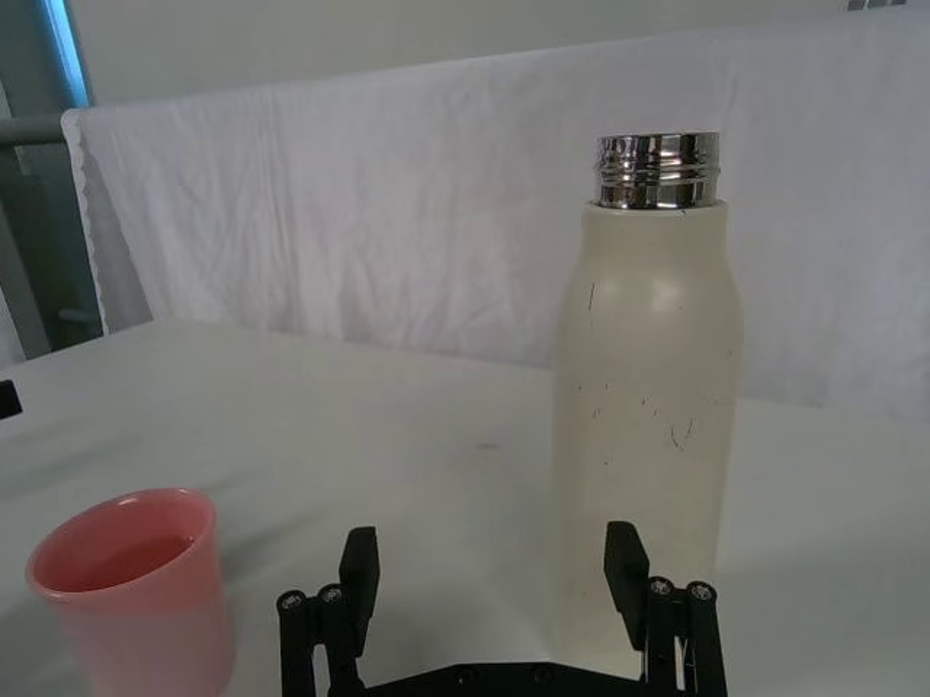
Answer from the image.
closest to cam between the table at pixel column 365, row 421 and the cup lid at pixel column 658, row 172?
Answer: The cup lid
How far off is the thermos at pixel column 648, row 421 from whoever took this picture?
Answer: 171 mm
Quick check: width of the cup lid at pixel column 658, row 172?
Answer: 20 mm
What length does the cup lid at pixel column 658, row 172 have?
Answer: 34 mm
